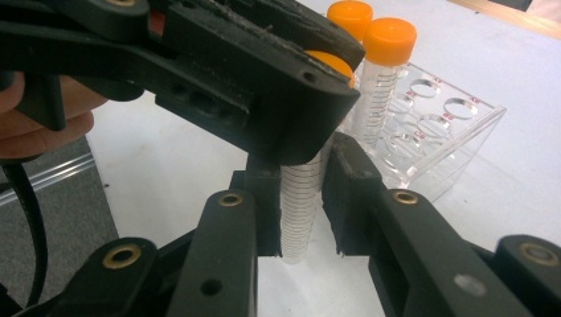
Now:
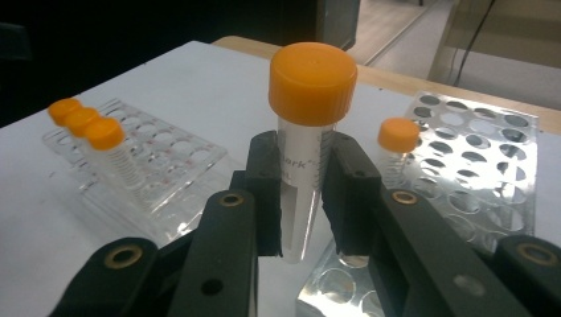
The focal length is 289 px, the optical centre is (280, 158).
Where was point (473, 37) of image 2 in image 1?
out of view
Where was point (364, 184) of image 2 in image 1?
on the gripper
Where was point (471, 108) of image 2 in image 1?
out of view
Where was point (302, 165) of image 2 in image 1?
moved
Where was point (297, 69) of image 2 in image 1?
moved
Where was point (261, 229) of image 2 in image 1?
on the gripper
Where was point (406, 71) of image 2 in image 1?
out of view
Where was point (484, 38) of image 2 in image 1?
out of view
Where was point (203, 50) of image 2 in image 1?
out of view
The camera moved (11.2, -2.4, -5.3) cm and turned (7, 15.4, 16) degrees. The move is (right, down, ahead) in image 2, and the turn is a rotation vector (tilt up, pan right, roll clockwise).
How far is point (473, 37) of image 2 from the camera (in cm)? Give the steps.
Match in image 1: out of view, so can't triangulate
Estimated depth ≈ 127.7 cm
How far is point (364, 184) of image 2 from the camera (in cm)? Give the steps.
Match in image 1: it moves with the camera, so can't triangulate
Estimated depth ≈ 7.5 cm
